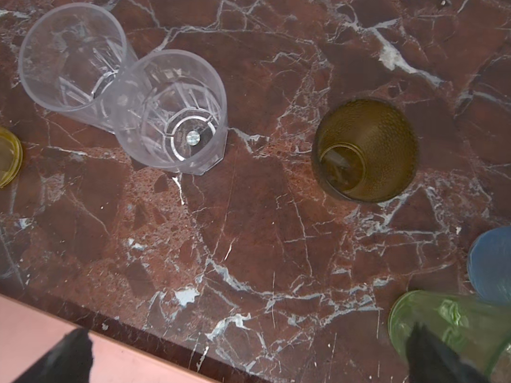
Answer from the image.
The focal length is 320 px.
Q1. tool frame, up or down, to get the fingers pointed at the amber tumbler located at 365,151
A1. down

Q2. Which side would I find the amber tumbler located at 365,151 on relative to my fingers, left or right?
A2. right

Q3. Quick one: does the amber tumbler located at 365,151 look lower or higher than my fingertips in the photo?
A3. higher

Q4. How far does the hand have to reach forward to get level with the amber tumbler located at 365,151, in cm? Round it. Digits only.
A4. 21

